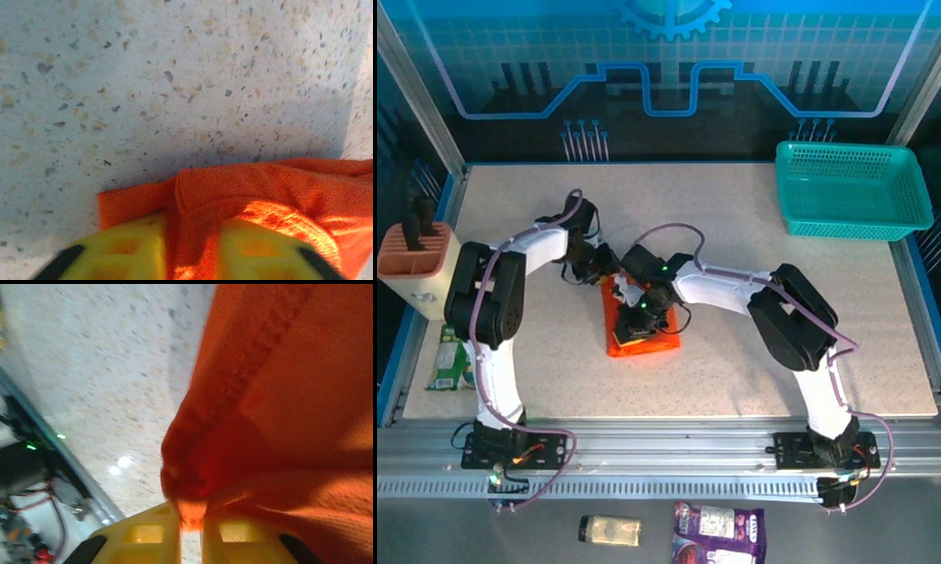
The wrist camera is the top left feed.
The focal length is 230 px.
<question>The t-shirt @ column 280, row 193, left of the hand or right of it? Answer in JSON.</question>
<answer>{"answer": "right"}</answer>
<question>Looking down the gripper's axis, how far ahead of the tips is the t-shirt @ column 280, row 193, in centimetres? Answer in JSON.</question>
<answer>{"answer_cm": 1}</answer>
